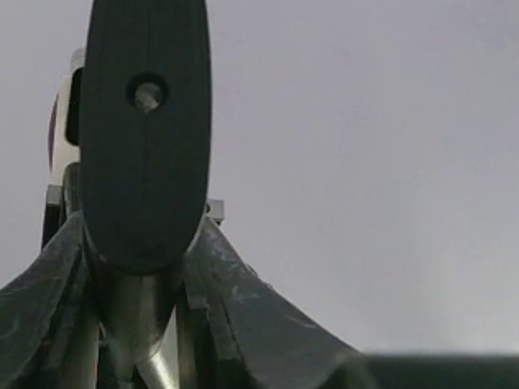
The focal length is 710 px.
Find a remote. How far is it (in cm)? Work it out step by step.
Location: (148, 128)
Opposite edges: (79, 109), (211, 109)
Apparent size = 211 - 79 = 132 px
Actual size ≈ 1.6 cm
Depth = focal length · actual size / apparent size = 710 · 1.6 / 132 = 8.6 cm
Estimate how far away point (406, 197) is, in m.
0.87
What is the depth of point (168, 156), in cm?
8.7
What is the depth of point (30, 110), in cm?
82.6
